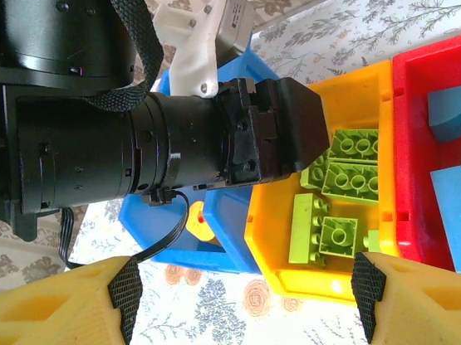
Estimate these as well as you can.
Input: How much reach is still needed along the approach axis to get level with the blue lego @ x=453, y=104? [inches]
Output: 6.4 in.
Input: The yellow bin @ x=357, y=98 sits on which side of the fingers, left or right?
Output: Right.
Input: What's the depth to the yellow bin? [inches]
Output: 11.0 in.
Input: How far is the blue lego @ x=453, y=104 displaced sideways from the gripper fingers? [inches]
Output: 6.3 in to the right.
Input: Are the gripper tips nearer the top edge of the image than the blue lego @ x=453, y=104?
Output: No.
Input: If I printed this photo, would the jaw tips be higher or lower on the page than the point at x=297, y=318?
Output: Higher.
